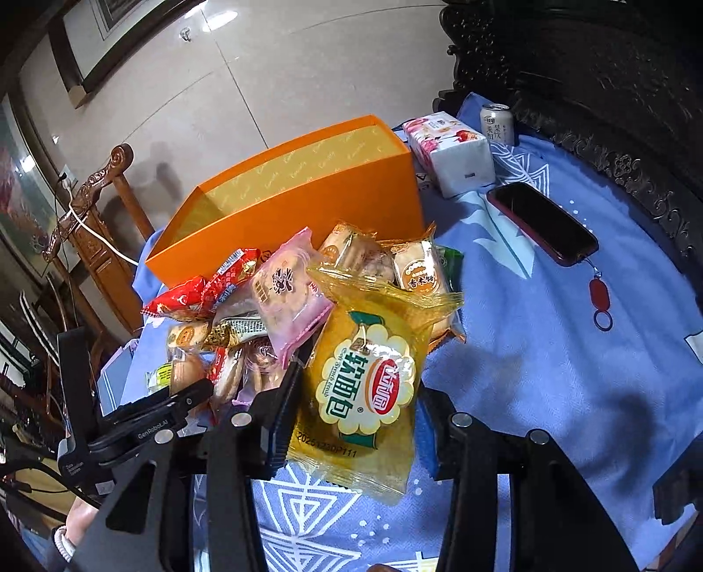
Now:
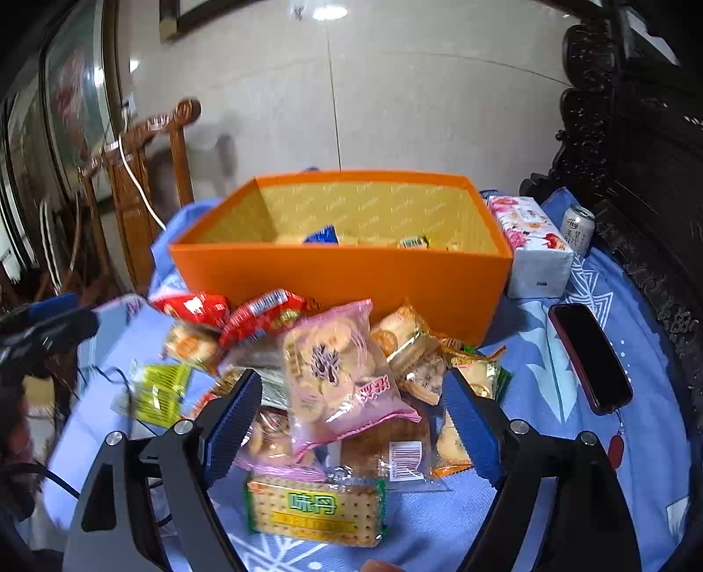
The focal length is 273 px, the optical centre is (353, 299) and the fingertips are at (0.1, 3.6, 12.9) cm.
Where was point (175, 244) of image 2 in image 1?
[148, 257]
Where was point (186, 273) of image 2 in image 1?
[164, 276]
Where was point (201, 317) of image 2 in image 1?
[186, 300]
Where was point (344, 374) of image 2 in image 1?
[298, 281]
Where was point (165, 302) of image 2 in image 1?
[156, 304]
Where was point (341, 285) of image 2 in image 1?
[283, 229]
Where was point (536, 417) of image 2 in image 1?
[499, 281]
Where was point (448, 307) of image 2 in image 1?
[378, 213]
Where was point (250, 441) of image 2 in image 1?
[251, 381]
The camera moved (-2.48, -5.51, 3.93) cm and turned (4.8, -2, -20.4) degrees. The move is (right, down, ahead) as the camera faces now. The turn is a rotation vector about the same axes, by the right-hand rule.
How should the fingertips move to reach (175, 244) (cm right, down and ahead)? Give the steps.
Match in image 1: (148, 257)
Lens distortion: too large to triangulate
Estimated depth ≈ 24.5 cm
Right of the camera ≈ -19.3 cm
Down from the camera ≈ -5.9 cm
Offset = (right, down, depth) - fingertips = (-19.3, -5.9, 24.5) - (0.1, 3.6, 12.9) = (-19.4, -9.5, 11.6) cm
Between the fingers? no
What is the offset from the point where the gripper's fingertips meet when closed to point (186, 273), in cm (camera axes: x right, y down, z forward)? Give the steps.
Match in image 1: (164, 276)
Lens distortion: too large to triangulate
Estimated depth ≈ 25.9 cm
Right of the camera ≈ -18.4 cm
Down from the camera ≈ -2.9 cm
Offset = (right, down, depth) - fingertips = (-18.4, -2.9, 25.9) - (0.1, 3.6, 12.9) = (-18.5, -6.5, 13.0) cm
Between the fingers? no
